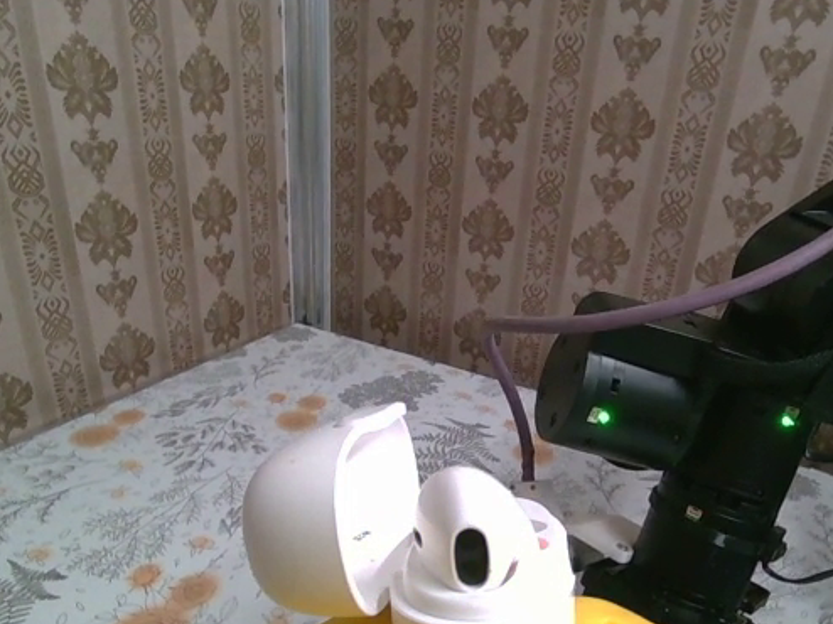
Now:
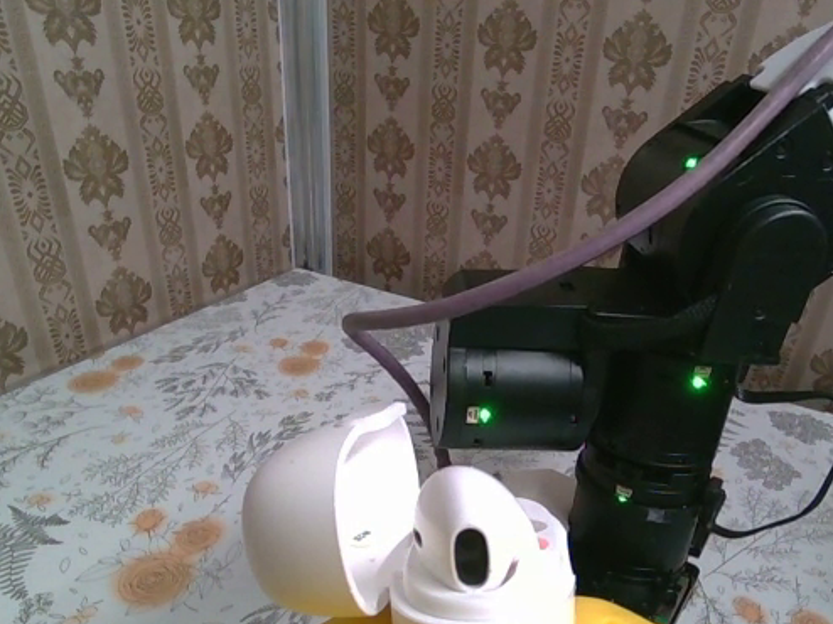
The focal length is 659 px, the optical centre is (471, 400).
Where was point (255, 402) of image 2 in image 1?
[252, 457]
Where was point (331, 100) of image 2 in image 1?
[332, 164]
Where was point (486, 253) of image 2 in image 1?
[480, 311]
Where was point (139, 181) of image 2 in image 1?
[146, 242]
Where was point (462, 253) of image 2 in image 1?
[457, 310]
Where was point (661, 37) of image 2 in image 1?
[645, 113]
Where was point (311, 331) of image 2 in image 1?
[308, 386]
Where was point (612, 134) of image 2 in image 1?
[601, 200]
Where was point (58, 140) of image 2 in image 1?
[71, 205]
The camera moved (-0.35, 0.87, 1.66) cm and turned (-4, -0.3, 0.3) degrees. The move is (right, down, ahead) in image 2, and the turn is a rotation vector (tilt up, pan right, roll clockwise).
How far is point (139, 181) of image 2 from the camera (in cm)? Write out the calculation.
Same point in image 1: (146, 242)
Lens distortion: small
Without the rotation = (146, 242) rotated by (4, 0.3, -0.3) degrees = (143, 195)
Disparity in y = 195 − 181 = 14 px
Pixels from centre = 195 − 400 = -205 px
Depth = (focal length × move down − pixels from centre × move ahead) / disparity = (659 × 0.87 − (-205) × 1.66) / 14 = (573.33 − (-340.3)) / 14 = 913.63 / 14 = 65.3 cm
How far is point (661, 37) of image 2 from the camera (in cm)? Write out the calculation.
Same point in image 1: (645, 113)
Lens distortion: small
Without the rotation = (645, 113) rotated by (4, 0.3, -0.3) degrees = (653, 55)
Disparity in y = 55 − 37 = 18 px
Pixels from centre = 55 − 400 = -345 px
Depth = (focal length × move down − pixels from centre × move ahead) / disparity = (659 × 0.87 − (-345) × 1.66) / 18 = (573.33 − (-572.7)) / 18 = 1146.03 / 18 = 63.7 cm
